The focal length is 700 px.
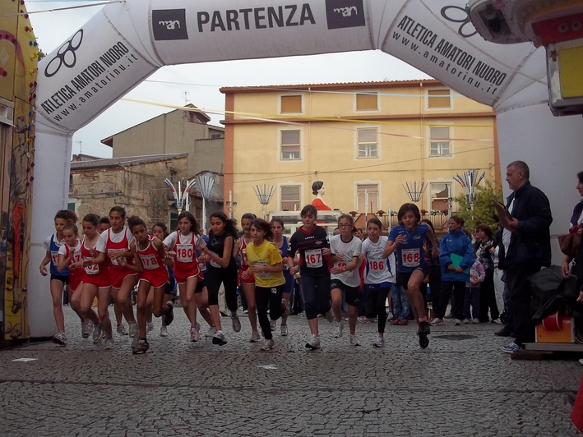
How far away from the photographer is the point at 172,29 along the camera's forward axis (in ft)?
30.4

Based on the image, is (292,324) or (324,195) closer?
(292,324)

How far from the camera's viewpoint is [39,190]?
31.8 feet

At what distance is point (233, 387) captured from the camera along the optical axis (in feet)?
19.6

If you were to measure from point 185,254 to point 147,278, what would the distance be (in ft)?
2.20

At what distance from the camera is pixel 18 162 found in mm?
9367

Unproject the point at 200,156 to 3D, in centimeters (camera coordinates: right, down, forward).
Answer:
(-633, -431, 4860)

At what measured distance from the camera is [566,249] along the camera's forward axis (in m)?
6.02

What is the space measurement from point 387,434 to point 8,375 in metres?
4.10

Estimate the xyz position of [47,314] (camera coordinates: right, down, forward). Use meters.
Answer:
(-3.39, 1.33, 9.76)

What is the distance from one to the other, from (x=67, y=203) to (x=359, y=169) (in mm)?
31077

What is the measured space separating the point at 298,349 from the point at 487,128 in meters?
33.2

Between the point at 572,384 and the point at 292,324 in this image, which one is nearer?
the point at 572,384

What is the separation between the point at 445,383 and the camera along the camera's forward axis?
19.6 feet

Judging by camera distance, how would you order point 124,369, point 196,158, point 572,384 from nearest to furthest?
point 572,384, point 124,369, point 196,158

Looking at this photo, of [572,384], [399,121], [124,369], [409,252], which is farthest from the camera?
[399,121]

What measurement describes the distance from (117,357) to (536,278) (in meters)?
4.69

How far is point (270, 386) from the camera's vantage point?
6.00 metres

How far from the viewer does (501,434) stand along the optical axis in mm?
4202

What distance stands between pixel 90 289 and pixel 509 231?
5.35m

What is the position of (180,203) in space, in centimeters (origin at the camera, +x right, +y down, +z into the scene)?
(-605, -83, 3822)

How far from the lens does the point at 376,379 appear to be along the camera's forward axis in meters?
6.21
